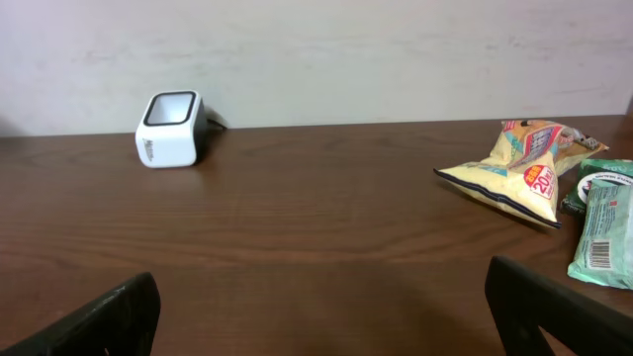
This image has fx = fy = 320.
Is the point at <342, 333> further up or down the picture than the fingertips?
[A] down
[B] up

A

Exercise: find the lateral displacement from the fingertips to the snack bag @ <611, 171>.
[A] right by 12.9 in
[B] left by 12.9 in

A

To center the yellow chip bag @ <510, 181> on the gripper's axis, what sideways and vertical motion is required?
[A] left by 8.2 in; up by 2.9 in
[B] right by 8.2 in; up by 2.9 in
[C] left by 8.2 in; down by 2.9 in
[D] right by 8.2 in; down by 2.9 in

D

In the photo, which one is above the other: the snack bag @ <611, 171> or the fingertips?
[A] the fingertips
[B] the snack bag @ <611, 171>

B

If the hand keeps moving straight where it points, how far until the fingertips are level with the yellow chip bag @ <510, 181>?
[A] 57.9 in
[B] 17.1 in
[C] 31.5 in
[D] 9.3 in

D

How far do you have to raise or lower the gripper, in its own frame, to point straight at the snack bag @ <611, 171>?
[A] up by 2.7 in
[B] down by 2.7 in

B

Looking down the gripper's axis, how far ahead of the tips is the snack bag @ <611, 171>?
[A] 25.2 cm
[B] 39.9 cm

A

